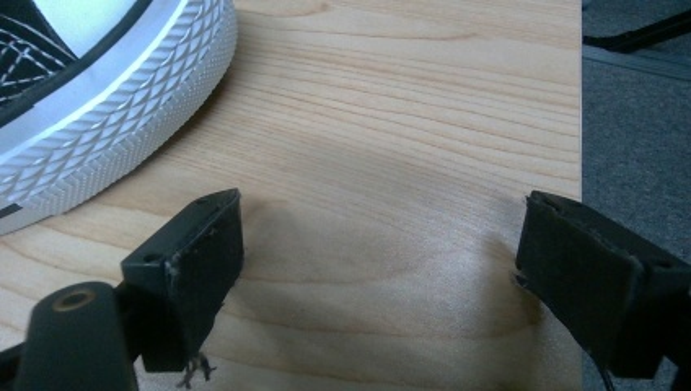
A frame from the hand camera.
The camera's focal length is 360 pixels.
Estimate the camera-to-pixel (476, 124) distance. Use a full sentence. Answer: Seen from the camera, pixel (476, 124) lies at a depth of 5.0 in.
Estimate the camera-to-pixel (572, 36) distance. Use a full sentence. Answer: Seen from the camera, pixel (572, 36) lies at a depth of 5.9 in.
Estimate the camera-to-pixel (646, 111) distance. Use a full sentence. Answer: Seen from the camera, pixel (646, 111) lies at a depth of 38.3 in.
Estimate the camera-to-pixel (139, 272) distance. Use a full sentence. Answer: Seen from the camera, pixel (139, 272) lies at a depth of 2.4 in.
